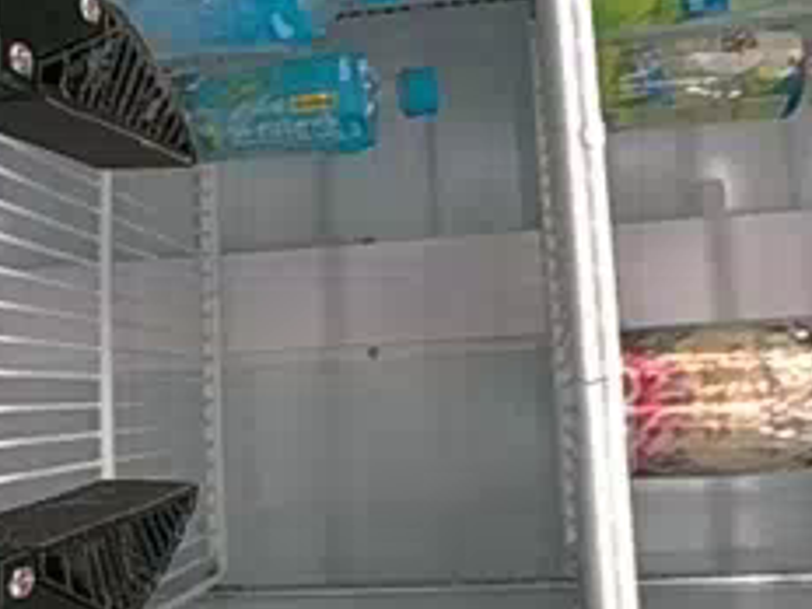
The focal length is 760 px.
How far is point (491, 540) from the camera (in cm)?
60.3
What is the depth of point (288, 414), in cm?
63.5
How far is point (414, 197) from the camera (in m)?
0.648
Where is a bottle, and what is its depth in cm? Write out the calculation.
Position in the image: (750, 397)
Endpoints: (771, 327), (771, 470)
Size in the image = 470 - 327 = 143 px
Physical size ≈ 6.0 cm
Distance = focal length · physical size / size in the image = 760 · 6.0 / 143 = 31.9 cm
